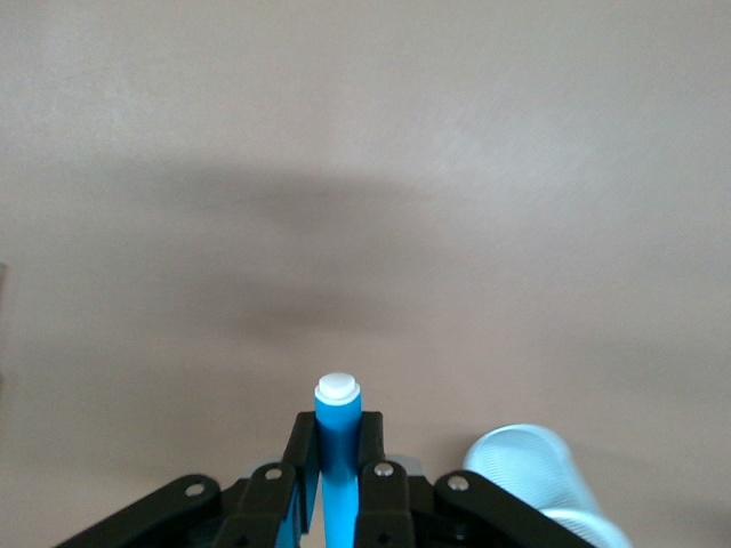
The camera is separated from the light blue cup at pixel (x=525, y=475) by 30.8 centimeters.
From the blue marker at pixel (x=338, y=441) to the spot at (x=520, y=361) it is 23.7 centimeters.
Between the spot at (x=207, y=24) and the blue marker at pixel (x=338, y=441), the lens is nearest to the blue marker at pixel (x=338, y=441).
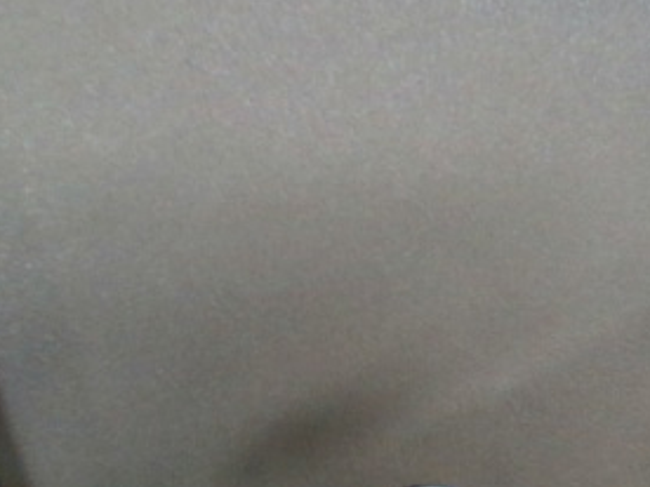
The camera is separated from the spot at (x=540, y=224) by 15.3 centimeters.
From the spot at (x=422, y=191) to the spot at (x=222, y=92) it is 3.6 centimeters.
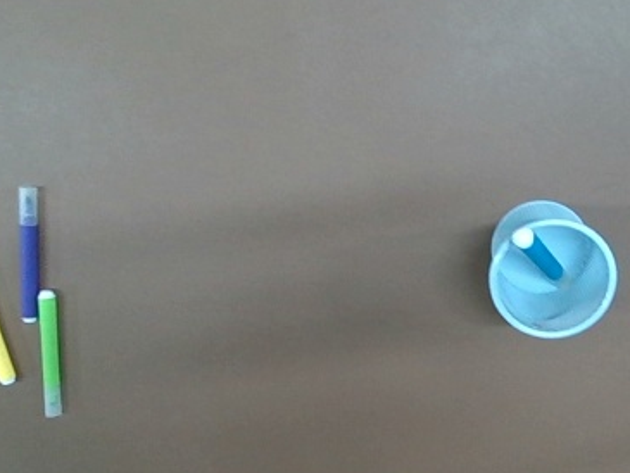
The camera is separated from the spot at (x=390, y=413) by 61.6 centimeters.
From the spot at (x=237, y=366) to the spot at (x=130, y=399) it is 12.1 centimeters.
